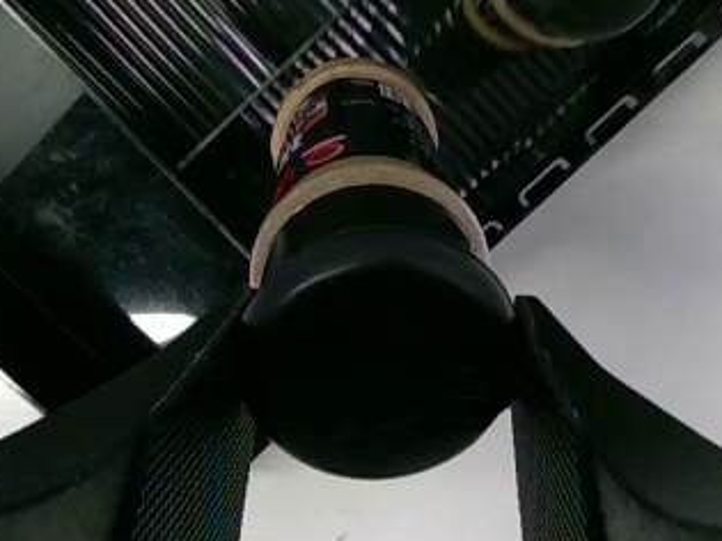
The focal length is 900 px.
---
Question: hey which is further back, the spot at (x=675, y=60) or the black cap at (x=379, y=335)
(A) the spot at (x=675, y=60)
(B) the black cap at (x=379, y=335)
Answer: A

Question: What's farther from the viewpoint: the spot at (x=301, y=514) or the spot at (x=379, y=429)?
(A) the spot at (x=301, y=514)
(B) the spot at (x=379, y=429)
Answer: A

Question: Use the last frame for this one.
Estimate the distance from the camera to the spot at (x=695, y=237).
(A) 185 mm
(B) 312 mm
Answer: B

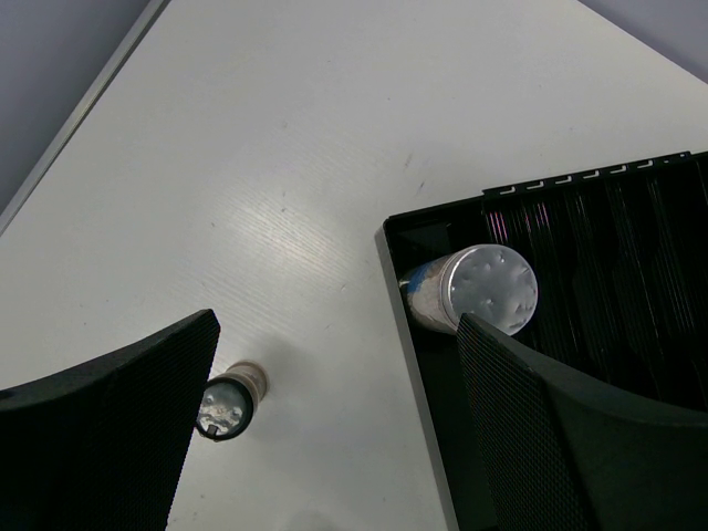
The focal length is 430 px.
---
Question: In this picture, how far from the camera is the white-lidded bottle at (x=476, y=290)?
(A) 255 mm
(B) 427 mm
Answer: A

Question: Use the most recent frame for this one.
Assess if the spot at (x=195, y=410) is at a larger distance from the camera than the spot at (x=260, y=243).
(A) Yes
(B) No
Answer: B

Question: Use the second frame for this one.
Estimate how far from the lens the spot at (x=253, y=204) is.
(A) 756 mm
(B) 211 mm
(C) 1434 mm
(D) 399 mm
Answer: D

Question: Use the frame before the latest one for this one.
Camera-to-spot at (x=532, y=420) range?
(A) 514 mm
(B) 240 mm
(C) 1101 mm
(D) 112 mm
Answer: D

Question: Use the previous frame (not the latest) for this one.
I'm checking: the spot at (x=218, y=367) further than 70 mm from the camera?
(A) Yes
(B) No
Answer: A

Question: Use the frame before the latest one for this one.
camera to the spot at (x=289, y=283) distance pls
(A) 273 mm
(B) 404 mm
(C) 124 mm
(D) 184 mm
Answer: C

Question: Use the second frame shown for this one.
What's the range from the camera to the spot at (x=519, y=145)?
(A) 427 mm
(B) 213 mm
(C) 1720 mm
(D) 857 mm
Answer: A

